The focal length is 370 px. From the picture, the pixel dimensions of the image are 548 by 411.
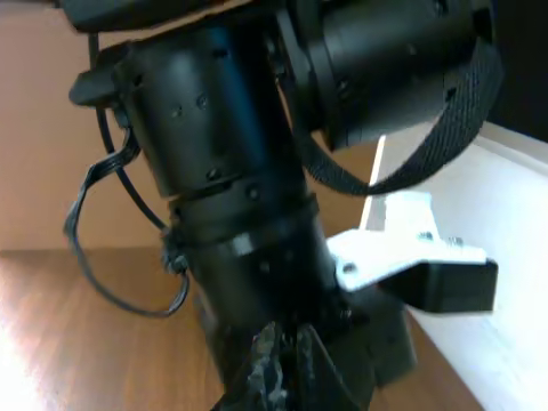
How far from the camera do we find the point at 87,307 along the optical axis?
659 millimetres

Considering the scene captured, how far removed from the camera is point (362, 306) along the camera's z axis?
0.138m

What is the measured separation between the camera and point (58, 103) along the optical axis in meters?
0.670

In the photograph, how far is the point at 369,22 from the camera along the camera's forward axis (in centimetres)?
11.2

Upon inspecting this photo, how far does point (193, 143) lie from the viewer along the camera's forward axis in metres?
0.120

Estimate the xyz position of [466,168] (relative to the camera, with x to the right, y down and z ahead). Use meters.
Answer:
(0.322, -0.062, 0.602)

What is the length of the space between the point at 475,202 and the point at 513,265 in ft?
0.382

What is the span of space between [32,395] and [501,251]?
684 mm

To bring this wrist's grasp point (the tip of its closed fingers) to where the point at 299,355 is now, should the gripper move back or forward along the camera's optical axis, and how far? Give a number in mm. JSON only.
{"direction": "back", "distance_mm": 22}

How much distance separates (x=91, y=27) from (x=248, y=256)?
79 millimetres

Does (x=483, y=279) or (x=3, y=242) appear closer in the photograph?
(x=483, y=279)

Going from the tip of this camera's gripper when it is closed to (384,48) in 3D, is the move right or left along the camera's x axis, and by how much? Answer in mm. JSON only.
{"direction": "right", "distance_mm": 29}

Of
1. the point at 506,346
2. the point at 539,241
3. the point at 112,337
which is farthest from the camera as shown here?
the point at 112,337

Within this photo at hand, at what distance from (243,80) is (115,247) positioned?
0.788 meters

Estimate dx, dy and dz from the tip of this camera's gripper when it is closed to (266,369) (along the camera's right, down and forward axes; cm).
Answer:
(-0.6, -0.5, -2.7)

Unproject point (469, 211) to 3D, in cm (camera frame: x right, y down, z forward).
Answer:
(32.3, 1.0, 59.2)

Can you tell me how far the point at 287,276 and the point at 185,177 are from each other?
4.8 centimetres

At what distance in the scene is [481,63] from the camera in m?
0.112

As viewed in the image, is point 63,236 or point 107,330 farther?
point 63,236

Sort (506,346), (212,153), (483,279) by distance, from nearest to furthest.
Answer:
(212,153), (483,279), (506,346)

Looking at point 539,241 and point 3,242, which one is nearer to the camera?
point 539,241

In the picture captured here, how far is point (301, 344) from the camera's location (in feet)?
0.255

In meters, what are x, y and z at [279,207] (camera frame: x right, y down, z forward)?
(0.002, 0.001, 0.128)

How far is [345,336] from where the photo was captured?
0.125 metres

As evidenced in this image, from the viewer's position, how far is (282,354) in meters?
0.075

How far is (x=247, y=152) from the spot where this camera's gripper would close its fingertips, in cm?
6.1

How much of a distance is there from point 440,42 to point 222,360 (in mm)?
130
